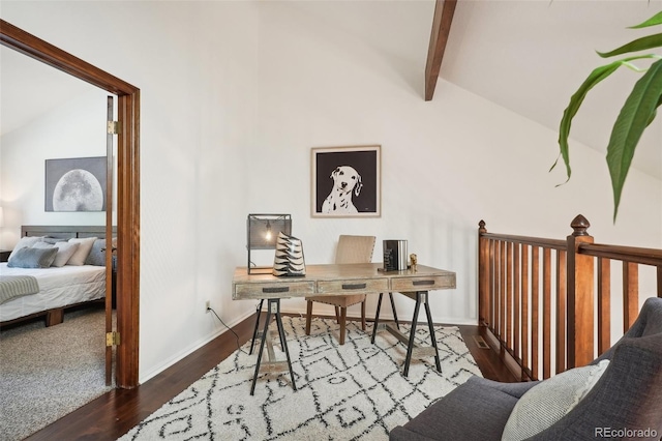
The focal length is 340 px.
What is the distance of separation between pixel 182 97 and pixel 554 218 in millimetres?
3492

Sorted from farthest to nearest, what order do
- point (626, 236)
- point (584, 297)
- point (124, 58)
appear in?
point (626, 236)
point (124, 58)
point (584, 297)

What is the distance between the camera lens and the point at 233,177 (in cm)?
348

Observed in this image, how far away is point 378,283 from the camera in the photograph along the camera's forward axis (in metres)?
2.20

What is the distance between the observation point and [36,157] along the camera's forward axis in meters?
4.64

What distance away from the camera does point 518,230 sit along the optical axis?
332 centimetres

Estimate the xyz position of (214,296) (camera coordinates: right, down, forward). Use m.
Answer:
(-1.07, 0.70, 3.11)

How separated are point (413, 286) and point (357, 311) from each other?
1.61m

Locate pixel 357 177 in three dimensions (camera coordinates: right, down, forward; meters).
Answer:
(0.29, -0.47, 3.67)

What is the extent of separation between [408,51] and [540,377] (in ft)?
10.4

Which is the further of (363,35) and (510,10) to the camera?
(363,35)

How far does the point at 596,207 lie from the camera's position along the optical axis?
3.14 meters

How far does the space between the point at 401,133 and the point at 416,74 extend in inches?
24.7

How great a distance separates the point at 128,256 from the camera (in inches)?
83.4

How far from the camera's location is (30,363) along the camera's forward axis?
2.47 m

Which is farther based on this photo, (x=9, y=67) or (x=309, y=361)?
(x=9, y=67)

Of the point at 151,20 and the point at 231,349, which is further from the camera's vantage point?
the point at 231,349

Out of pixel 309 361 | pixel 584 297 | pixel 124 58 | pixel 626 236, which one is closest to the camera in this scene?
pixel 584 297

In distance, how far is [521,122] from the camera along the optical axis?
129 inches

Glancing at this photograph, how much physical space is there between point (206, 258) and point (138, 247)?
33.5 inches

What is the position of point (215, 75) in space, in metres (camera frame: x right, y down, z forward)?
(-1.06, -1.33, 3.09)

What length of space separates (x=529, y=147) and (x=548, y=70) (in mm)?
959

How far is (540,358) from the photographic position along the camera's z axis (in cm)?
296
